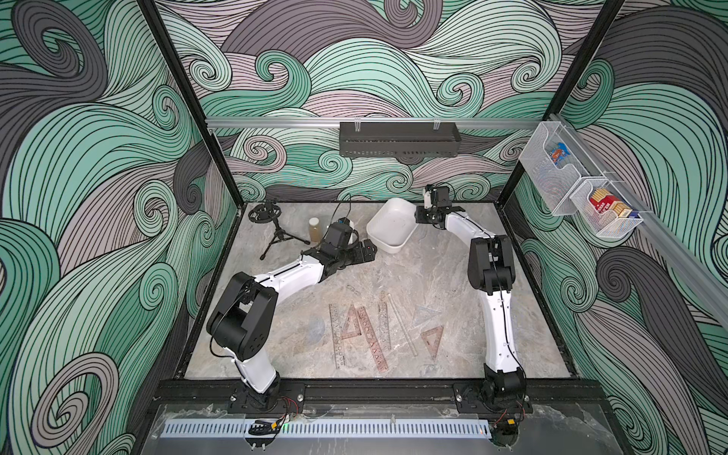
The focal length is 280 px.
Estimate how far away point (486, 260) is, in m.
0.66
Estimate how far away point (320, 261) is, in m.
0.66
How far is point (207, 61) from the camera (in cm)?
83.4
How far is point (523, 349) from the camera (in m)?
0.84
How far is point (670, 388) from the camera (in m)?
0.60
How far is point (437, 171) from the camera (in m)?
1.17
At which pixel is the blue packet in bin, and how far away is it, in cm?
(561, 150), 85.0 cm
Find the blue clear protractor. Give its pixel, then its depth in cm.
(316, 327), 88.3 cm
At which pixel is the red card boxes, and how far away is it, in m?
(603, 200), 0.675 m
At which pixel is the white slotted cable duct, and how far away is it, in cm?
(466, 428), 71.2 cm
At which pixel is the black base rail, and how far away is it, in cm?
(169, 391), 76.3 cm
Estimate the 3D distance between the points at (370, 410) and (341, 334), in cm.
21.5
